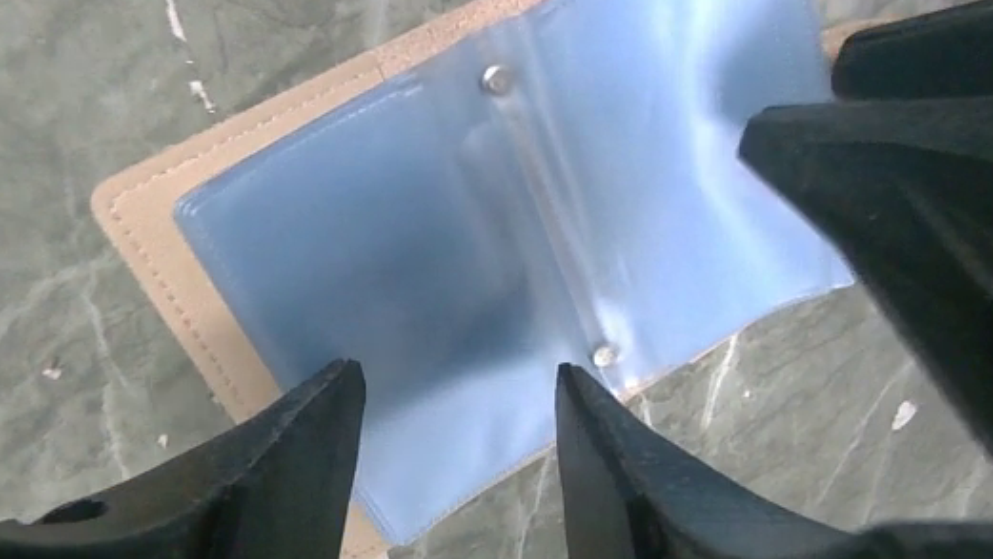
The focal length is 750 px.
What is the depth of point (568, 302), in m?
0.180
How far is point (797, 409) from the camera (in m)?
0.222
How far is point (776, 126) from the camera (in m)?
0.141
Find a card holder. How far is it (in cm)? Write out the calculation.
Position in the image: (536, 201)
Endpoints: (277, 379), (822, 56)
Span in pixels = √((822 - 277)² + (379 - 56)²) = 634 px
True span ≈ 14.9 cm
Depth = focal length × true span / span in pixels = 750 × 14.9 / 634 = 17.6 cm
